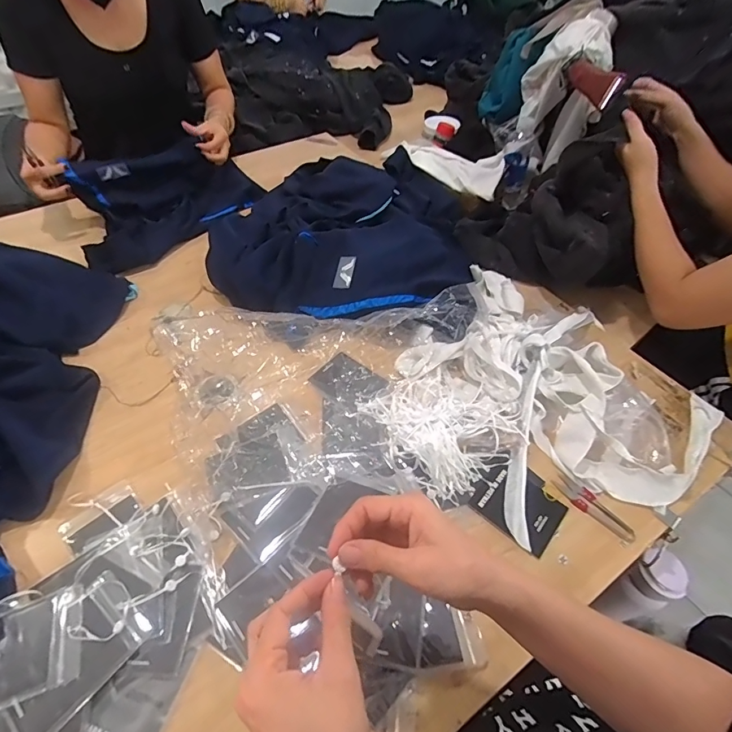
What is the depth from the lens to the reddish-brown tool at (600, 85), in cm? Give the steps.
Opposite edges: (572, 60), (618, 97)
Real span parallel to the image plane ~ 10.5 cm
Span in pixels = sqrt((618 - 572)**2 + (97 - 60)**2) = 59 px
Focal length ~ 430 px
Depth = focal length * real span / span in pixels = 430 * 10.5 / 59 = 76.5 cm
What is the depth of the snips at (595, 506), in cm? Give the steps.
Opposite edges: (556, 479), (635, 539)
Real span parallel to the image plane ~ 12.4 cm
Span in pixels = sqrt((635 - 556)**2 + (539 - 479)**2) = 99 px
Depth = focal length * real span / span in pixels = 430 * 12.4 / 99 = 53.9 cm
